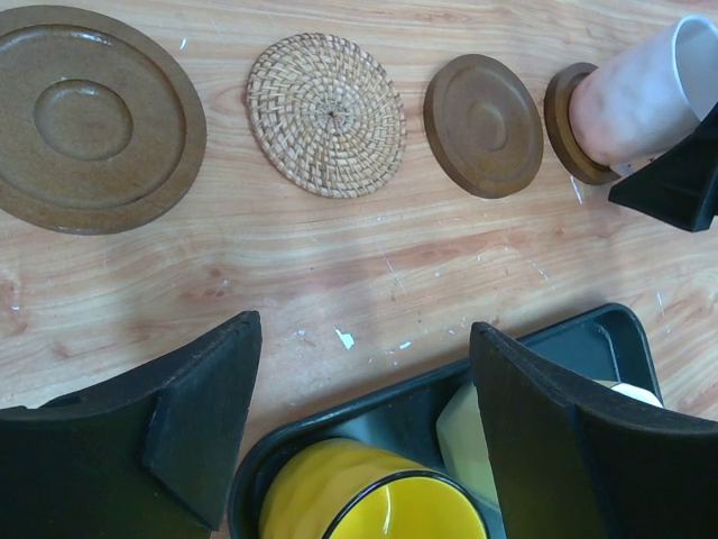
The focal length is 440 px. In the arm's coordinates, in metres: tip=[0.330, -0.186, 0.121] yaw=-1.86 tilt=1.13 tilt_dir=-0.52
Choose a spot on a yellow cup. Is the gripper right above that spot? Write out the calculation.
Yellow cup: pixel (344, 489)
Where the gripper would land: (278, 339)
Gap right in the image: about 0.012 m
Gap up in the image: about -0.062 m
Image right, in the arm's axes = (cos(yaw), sin(yaw)) = (cos(-1.86), sin(-1.86)) = (-0.285, -0.958)
Image up, in the arm's axes = (-sin(yaw), cos(yaw)) = (0.958, -0.285)
Move = gap right * image right + gap up * image up = 0.012 * (-0.285, -0.958) + (-0.062) * (0.958, -0.285) = (-0.063, 0.006) m
New position = tip + move = (0.330, -0.186) + (-0.063, 0.006) = (0.267, -0.180) m
Distance to move = sqrt((-0.063)^2 + 0.006^2) = 0.063 m
Lined up (within 0.02 m)? 0.063 >= 0.02, so no
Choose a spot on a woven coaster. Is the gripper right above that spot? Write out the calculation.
Woven coaster: pixel (328, 120)
Where the gripper would land: (278, 339)
Gap right in the image: about 0.019 m
Gap up in the image: about 0.134 m
Image right, in the arm's axes = (cos(yaw), sin(yaw)) = (cos(-1.86), sin(-1.86)) = (-0.285, -0.958)
Image up, in the arm's axes = (-sin(yaw), cos(yaw)) = (0.958, -0.285)
Move = gap right * image right + gap up * image up = 0.019 * (-0.285, -0.958) + 0.134 * (0.958, -0.285) = (0.123, -0.056) m
New position = tip + move = (0.330, -0.186) + (0.123, -0.056) = (0.453, -0.242) m
Distance to move = sqrt(0.123^2 + (-0.056)^2) = 0.135 m
Lined up (within 0.02 m)? 0.135 >= 0.02, so no
